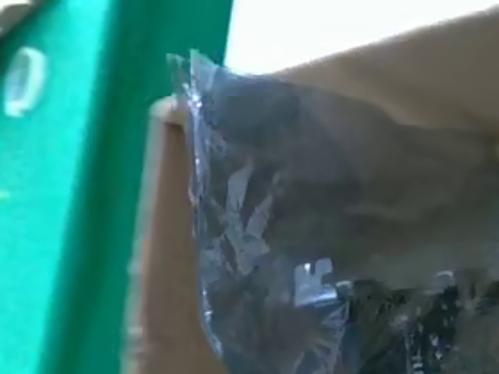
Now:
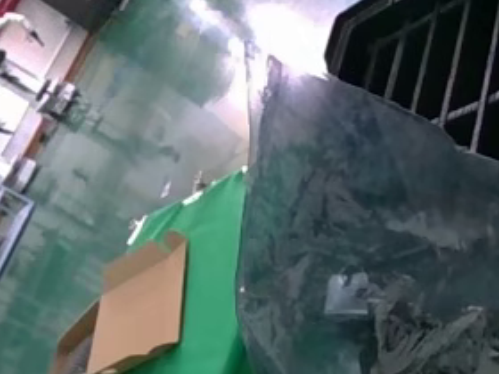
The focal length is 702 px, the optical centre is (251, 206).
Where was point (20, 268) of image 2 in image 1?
out of view
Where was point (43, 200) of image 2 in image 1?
out of view
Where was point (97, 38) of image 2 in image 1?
out of view
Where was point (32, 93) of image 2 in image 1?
out of view
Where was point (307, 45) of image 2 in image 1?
out of view
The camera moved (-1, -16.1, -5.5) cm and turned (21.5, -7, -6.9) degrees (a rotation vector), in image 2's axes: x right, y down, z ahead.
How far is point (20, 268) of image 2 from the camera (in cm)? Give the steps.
In image 1: out of view, so can't triangulate
Depth ~ 606.4 cm
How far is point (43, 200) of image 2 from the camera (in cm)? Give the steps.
In image 1: out of view, so can't triangulate
Depth ~ 666.4 cm
